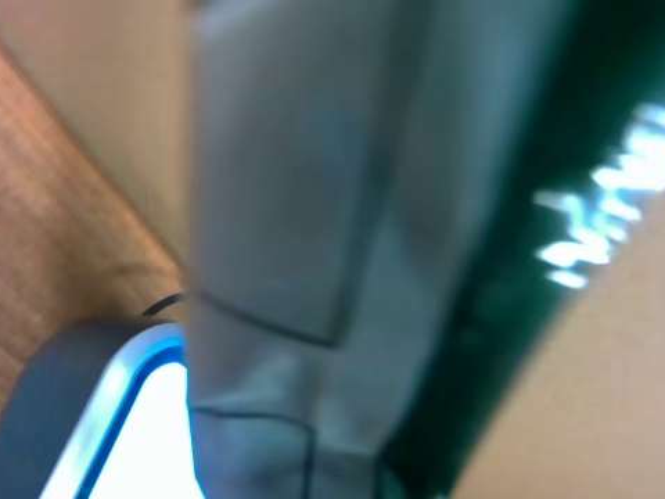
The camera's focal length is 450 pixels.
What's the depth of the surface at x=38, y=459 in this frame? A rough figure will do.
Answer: 0.14 metres
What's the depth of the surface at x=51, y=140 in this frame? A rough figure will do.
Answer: 0.22 metres
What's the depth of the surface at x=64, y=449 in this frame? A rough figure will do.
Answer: 0.13 metres
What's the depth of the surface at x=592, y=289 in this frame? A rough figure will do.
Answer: 0.19 metres
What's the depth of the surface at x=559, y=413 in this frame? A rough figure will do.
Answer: 0.26 metres
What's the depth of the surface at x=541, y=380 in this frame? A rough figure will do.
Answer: 0.24 metres
